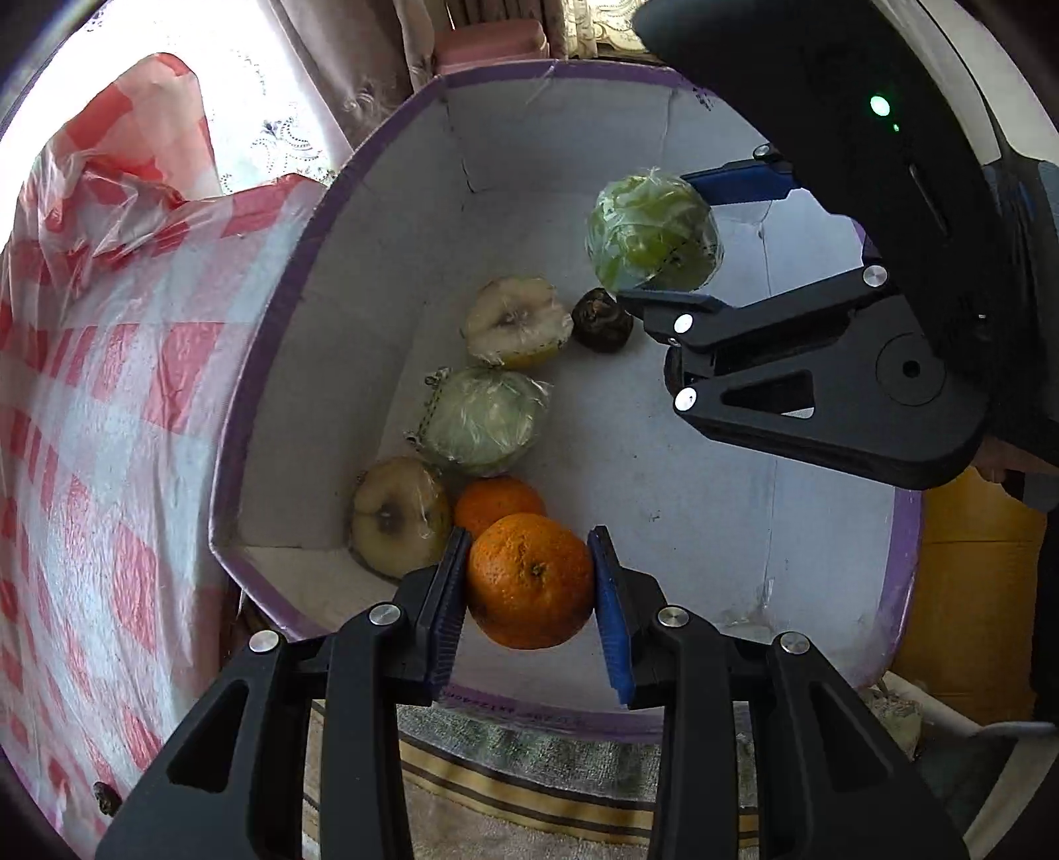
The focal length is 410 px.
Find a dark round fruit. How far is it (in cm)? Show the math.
Pixel: (601, 321)
Edges: (577, 301), (622, 346)
Size in pixels = √((622 − 577)² + (346 − 301)²) = 64 px
True size ≈ 3.7 cm
Depth = focal length × true size / size in pixels = 410 × 3.7 / 64 = 23.7 cm
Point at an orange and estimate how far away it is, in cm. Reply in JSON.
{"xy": [531, 583], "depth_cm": 9.2}
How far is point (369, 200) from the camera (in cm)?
18.0
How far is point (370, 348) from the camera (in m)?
0.215
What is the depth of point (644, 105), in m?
0.192
